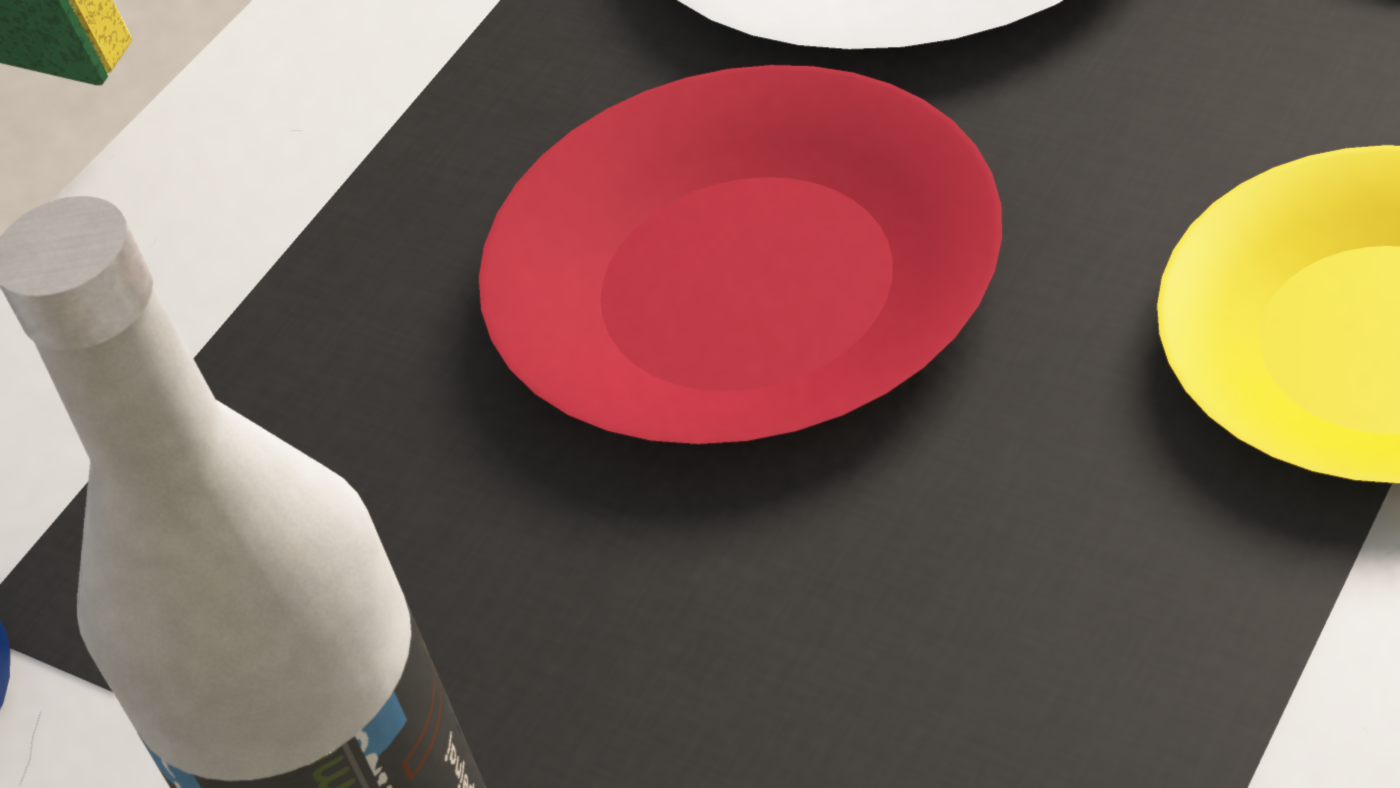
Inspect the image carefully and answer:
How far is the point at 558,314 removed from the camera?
902mm

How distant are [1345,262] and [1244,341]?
5.2cm

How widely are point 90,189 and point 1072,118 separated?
0.399 metres

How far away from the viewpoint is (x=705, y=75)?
3.137 ft

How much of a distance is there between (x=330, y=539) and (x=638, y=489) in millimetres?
268

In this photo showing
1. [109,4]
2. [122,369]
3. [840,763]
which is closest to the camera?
[122,369]

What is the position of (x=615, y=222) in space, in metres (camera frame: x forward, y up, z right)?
(0.935, 0.065, -0.032)

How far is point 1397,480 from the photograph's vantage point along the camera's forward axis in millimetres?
776

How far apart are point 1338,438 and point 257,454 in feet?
1.263

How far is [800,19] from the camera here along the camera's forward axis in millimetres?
984

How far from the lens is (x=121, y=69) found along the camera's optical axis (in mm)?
2598

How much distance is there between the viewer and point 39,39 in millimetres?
988

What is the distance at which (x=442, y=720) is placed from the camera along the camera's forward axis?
2.159 ft

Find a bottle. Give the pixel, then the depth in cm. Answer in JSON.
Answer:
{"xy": [219, 549], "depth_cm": 57.3}

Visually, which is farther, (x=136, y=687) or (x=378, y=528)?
(x=378, y=528)

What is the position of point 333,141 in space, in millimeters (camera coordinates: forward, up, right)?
(1007, 103, -150)

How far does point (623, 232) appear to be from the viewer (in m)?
0.934

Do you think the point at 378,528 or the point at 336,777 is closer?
the point at 336,777
